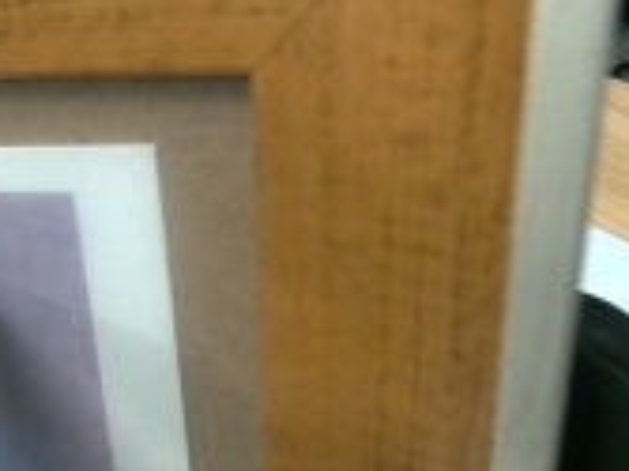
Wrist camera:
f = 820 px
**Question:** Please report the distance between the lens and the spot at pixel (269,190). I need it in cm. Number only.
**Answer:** 6.8

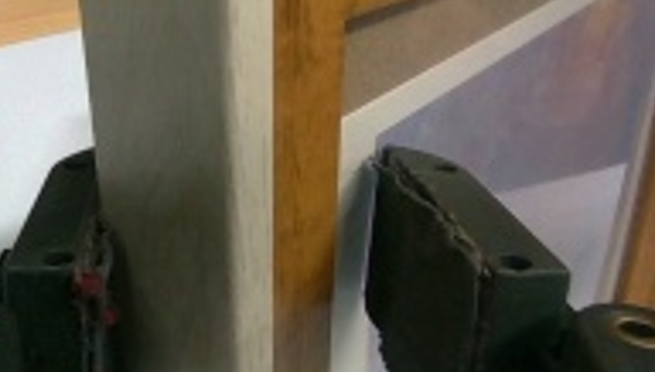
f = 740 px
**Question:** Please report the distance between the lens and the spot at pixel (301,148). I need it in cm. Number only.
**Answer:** 8.4

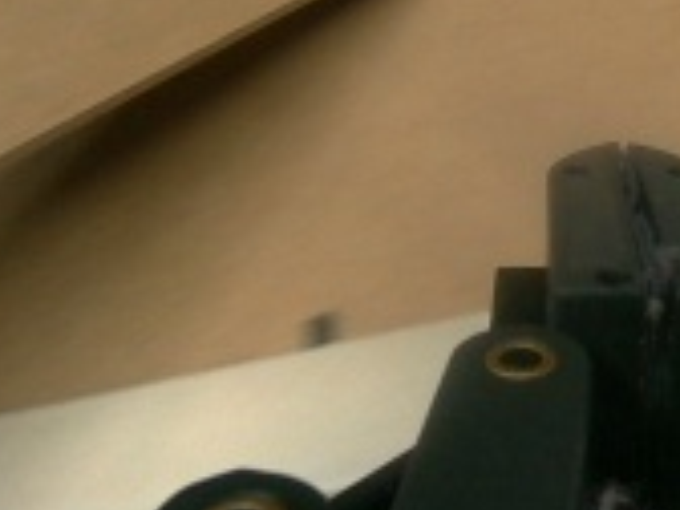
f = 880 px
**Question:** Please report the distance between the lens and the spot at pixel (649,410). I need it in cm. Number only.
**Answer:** 7.8

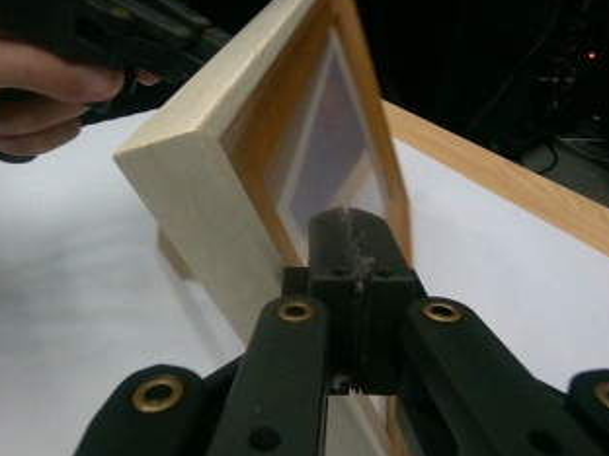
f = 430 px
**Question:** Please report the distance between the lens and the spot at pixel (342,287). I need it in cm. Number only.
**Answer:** 7.8

